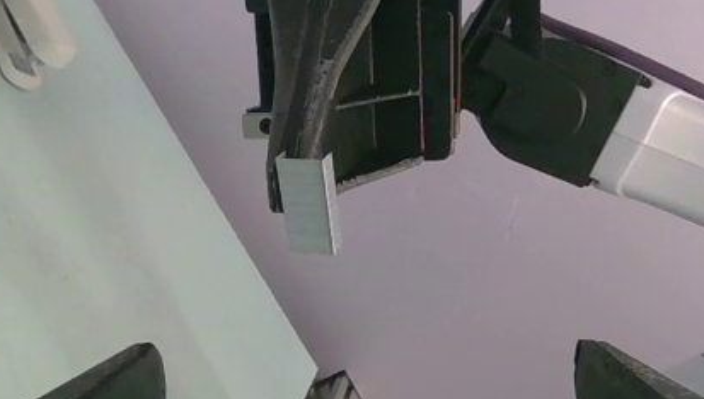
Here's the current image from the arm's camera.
depth reading for the point at <619, 256> - 0.72 m
the point at <137, 80> camera depth - 0.69 m
depth at the point at <699, 130> - 0.33 m
camera depth of the point at <75, 220> - 0.47 m
the point at <104, 179> or the point at <563, 111> farther away - The point at <104, 179>
sensor-to-point at <636, 343> distance - 0.73 m
